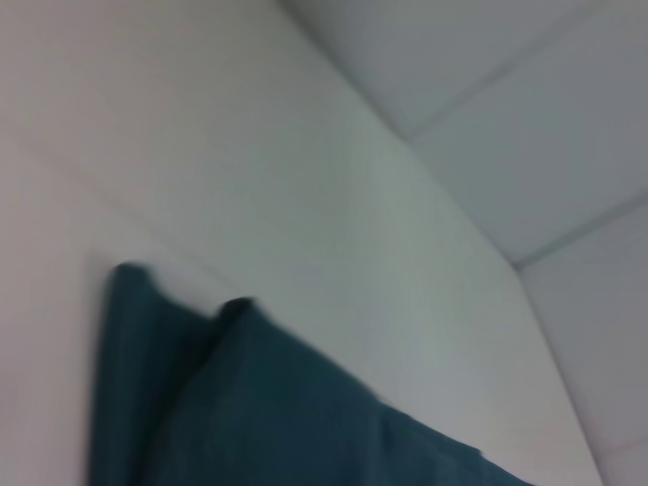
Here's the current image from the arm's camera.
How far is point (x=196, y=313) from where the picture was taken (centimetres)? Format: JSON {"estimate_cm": 32.1}
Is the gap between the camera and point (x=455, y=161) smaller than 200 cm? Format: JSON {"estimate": true}
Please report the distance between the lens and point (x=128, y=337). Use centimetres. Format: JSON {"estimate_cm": 27.5}
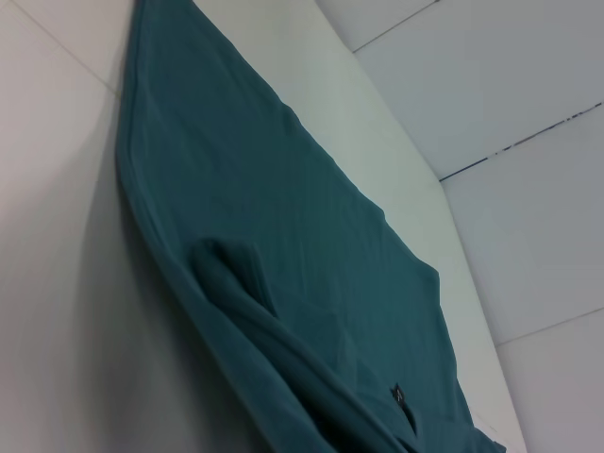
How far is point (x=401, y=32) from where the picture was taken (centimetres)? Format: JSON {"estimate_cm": 96.6}
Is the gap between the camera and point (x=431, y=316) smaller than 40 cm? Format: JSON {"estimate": false}
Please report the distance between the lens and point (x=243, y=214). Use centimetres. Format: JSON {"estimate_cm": 39.3}
